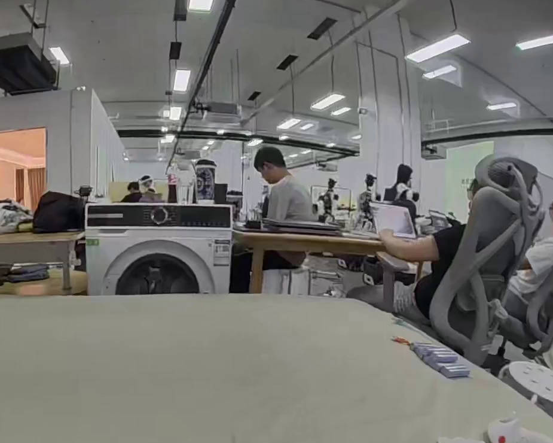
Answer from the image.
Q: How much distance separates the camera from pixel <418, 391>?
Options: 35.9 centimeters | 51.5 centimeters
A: 51.5 centimeters
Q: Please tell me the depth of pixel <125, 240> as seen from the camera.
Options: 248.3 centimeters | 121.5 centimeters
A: 121.5 centimeters
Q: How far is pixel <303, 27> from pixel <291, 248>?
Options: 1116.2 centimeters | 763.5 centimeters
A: 763.5 centimeters
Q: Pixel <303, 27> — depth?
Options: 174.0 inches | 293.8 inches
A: 293.8 inches
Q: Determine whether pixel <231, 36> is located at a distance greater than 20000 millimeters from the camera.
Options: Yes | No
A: No
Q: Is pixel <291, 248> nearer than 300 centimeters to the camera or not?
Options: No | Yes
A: Yes
